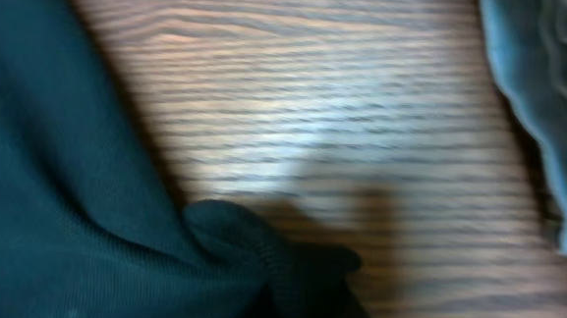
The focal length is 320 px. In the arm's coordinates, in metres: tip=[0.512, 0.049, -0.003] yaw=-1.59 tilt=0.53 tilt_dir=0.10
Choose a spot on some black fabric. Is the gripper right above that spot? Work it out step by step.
Black fabric: at (278, 261)
Spot straight below the gripper: (304, 283)
Gap right in the image ≈ -0.006 m
Gap up in the image ≈ 0.008 m
Image right, in the arm's axes = (cos(yaw), sin(yaw)) = (cos(-1.59), sin(-1.59)) = (-0.019, -1.000)
Image up, in the arm's axes = (-sin(yaw), cos(yaw)) = (1.000, -0.019)
Move = gap right * image right + gap up * image up = -0.006 * (-0.019, -1.000) + 0.008 * (1.000, -0.019) = (0.008, 0.006) m
New position = tip + move = (0.512, 0.049) + (0.008, 0.006) = (0.520, 0.055) m
Distance to move = sqrt(0.008^2 + 0.006^2) = 0.010 m
Lined up (within 0.02 m)? 0.010 < 0.02, so yes
